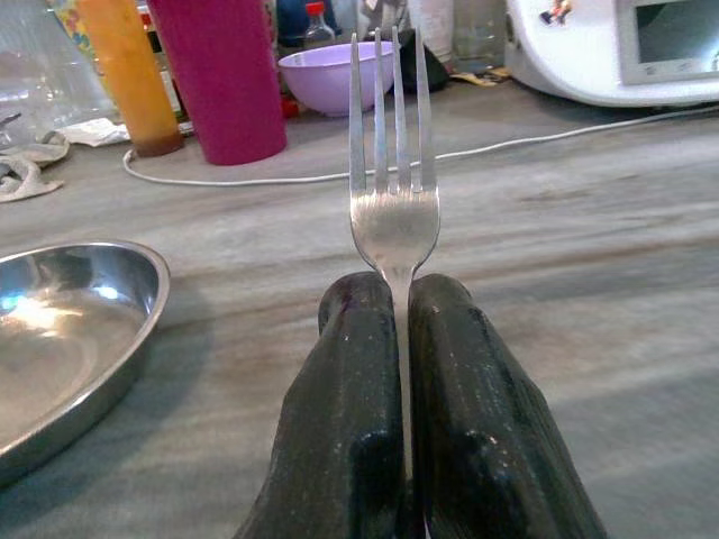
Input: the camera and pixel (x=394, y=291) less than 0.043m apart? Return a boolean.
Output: False
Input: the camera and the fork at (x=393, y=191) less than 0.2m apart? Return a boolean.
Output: True
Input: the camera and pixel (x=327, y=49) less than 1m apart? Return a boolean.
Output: True
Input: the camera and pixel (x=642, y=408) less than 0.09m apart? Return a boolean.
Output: False
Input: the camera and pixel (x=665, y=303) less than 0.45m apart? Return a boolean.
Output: True
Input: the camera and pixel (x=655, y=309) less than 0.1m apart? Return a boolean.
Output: False
